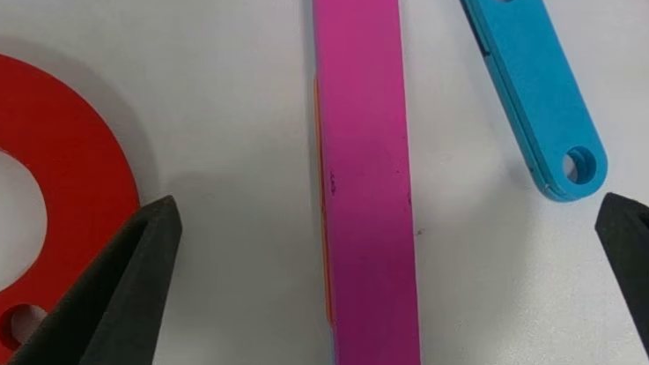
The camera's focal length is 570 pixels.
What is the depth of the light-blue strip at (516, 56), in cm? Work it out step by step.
Actual size ≈ 1.9 cm
Endpoints: (488, 68), (558, 39)
Apparent size = sqrt((558 - 488)^2 + (68 - 39)^2) = 76 px
Distance from the camera = focal length * actual size / apparent size = 570 * 1.9 / 76 = 14.2 cm
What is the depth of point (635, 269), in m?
0.109
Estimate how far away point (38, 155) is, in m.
0.115
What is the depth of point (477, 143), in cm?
14.7
